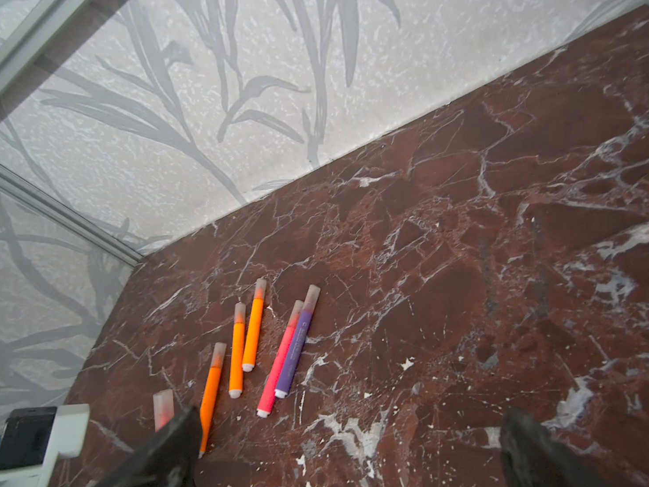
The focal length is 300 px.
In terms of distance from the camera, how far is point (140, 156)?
0.661 meters

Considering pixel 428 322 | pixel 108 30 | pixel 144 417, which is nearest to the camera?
pixel 428 322

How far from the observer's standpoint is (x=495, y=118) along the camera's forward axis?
415 millimetres

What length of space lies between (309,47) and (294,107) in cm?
9.8

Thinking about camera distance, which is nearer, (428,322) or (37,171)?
(428,322)

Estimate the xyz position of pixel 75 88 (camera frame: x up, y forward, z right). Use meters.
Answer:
(0.256, 0.570, -0.437)

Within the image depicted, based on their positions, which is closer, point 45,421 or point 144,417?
point 45,421

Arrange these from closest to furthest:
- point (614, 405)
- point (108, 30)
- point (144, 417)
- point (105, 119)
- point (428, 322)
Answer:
point (614, 405) < point (428, 322) < point (144, 417) < point (108, 30) < point (105, 119)

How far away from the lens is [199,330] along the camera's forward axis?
514 mm

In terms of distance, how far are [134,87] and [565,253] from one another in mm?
691

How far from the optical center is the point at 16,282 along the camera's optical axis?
0.673 m

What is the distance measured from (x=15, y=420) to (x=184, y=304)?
0.373 meters

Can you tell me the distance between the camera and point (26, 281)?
0.687m

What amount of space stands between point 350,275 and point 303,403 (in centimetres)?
15.4

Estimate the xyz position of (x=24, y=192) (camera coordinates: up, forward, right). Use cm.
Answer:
(10.5, 71.4, -65.9)

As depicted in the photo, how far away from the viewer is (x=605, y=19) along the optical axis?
43.1cm

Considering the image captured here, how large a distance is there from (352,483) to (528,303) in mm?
220

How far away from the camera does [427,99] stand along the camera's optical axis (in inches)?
20.98

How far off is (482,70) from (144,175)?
0.710 metres

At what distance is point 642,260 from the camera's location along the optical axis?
0.755 feet

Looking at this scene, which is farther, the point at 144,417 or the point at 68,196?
the point at 68,196

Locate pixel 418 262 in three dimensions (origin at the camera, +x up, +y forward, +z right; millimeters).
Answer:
(-23, 352, 114)

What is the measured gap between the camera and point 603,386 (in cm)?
20.2
